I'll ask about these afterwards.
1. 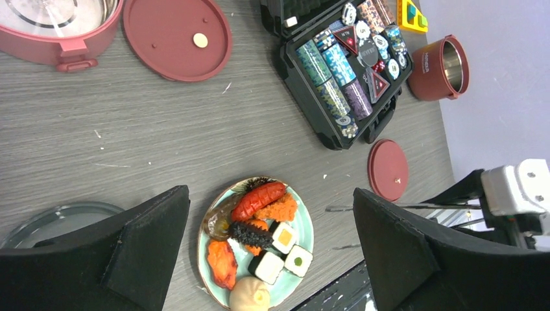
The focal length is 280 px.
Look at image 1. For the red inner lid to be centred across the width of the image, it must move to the right.
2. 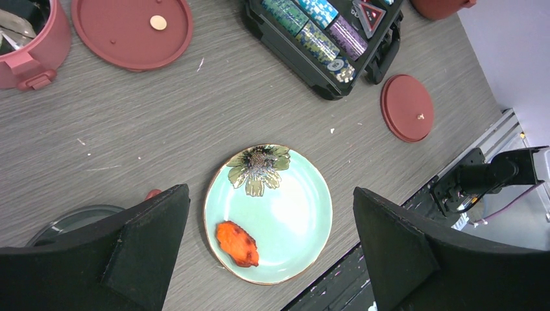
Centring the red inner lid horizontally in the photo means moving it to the left.
